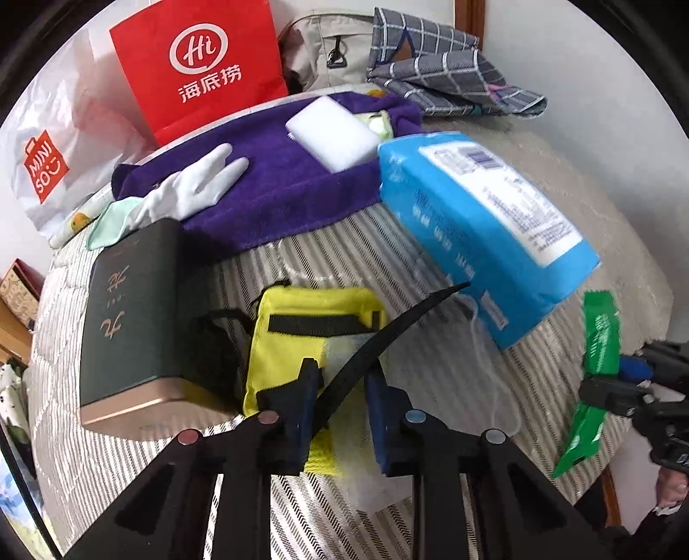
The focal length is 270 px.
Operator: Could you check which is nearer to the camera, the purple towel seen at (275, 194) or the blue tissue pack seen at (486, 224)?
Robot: blue tissue pack
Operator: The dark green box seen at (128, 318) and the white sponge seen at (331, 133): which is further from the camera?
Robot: white sponge
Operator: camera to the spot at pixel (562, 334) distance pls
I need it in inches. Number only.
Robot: 5.8
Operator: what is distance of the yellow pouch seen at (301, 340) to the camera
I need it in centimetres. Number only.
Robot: 14.4
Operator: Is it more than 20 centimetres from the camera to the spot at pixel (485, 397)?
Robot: No.
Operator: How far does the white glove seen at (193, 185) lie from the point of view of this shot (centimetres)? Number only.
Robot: 20.3
